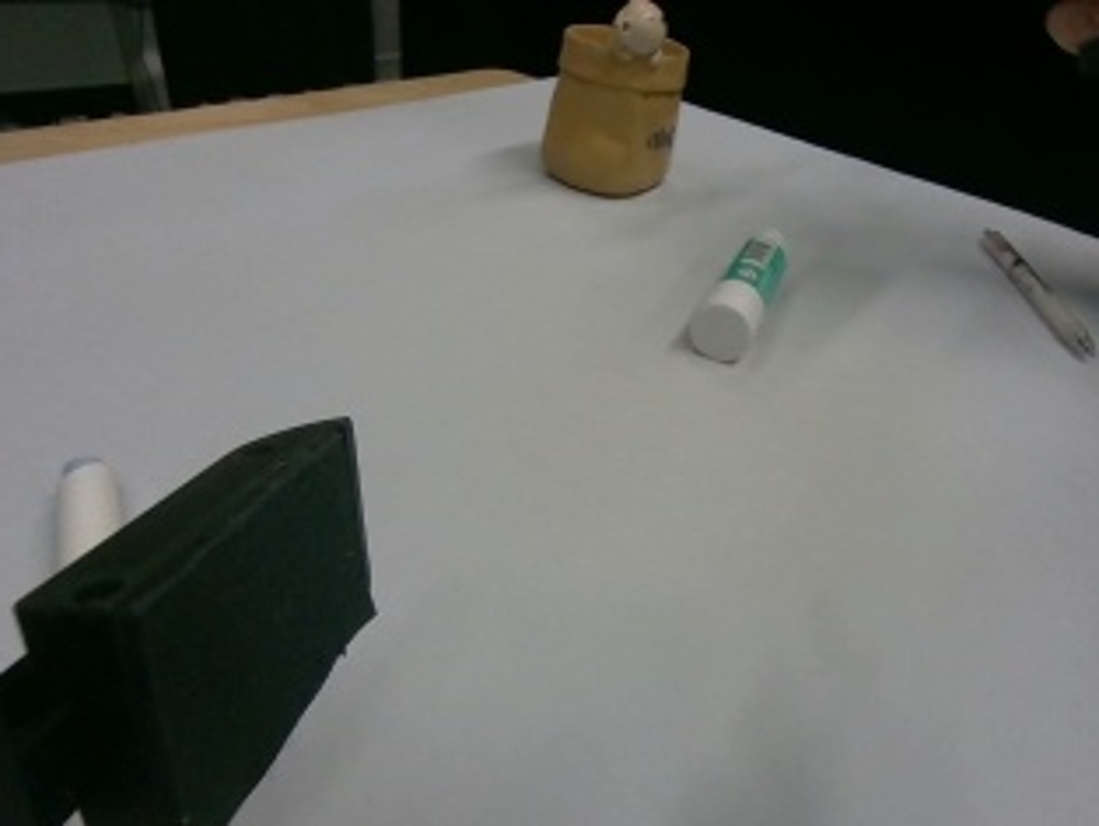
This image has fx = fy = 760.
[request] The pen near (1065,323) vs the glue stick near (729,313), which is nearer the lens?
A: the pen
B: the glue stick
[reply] B: the glue stick
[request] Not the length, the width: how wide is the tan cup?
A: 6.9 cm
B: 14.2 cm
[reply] A: 6.9 cm
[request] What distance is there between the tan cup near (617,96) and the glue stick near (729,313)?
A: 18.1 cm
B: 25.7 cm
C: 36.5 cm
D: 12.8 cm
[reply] A: 18.1 cm
